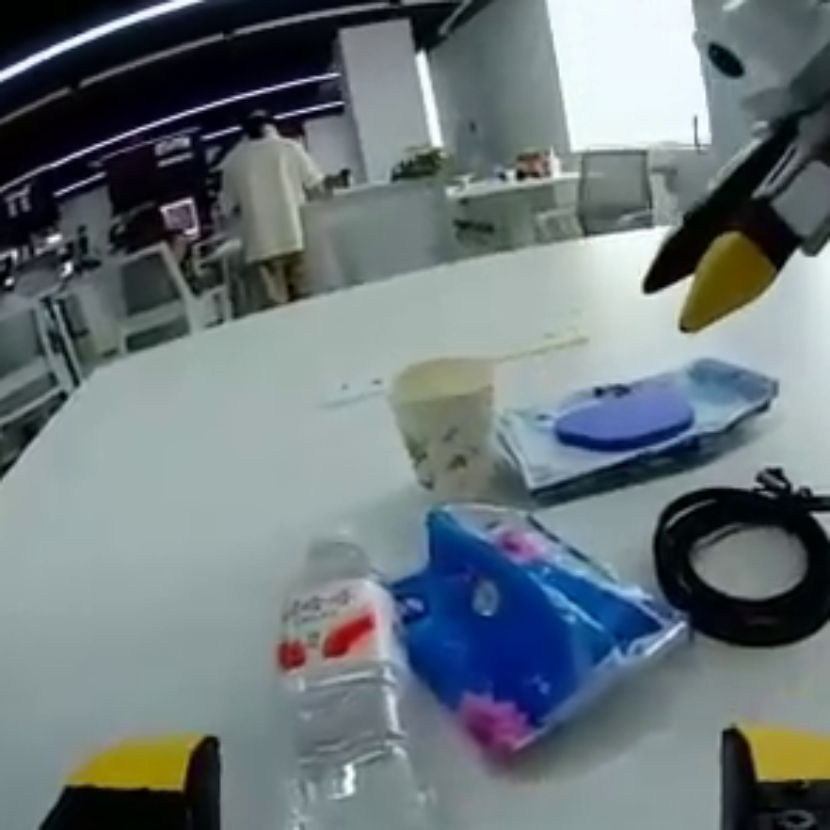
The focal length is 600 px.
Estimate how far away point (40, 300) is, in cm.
235.0
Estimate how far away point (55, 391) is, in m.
2.465
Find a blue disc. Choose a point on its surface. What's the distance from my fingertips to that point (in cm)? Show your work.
Where the fingertips would meet: at (458, 707), depth ≈ 12.4 cm
Blue disc: at (625, 419), depth ≈ 42.2 cm
Forward = object depth − fingertip depth = 42.2 − 12.4 = 29.8 cm
Right of the fingertips ≈ 11.5 cm
Down from the fingertips ≈ -9.2 cm
Total distance = √(forward² + right² + down²) = √(29.8² + 11.5² + (-9.2)²) = 33.2 cm
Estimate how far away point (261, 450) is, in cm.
51.8
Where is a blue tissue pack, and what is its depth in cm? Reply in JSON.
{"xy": [523, 630], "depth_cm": 25.8}
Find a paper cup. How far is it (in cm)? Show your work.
Location: (441, 399)
Edges: (400, 430), (493, 427)
Span in pixels = √((493 − 400)² + (430 − 427)²) = 93 px
Real span ≈ 5.6 cm
Depth = focal length × real span ÷ span in pixels = 600 × 5.6 ÷ 93 = 36.1 cm
